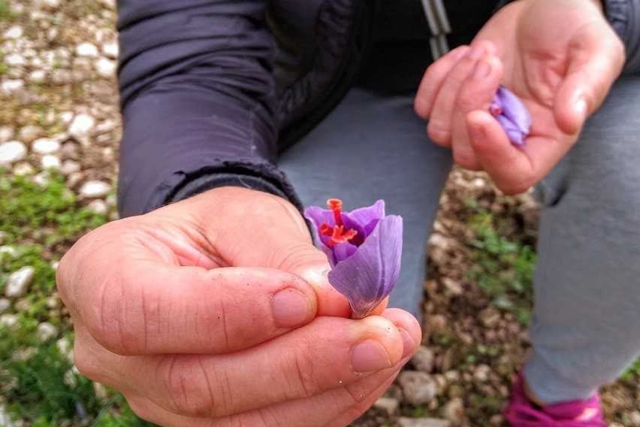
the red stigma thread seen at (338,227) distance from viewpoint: 380 mm
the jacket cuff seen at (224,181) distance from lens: 497 mm
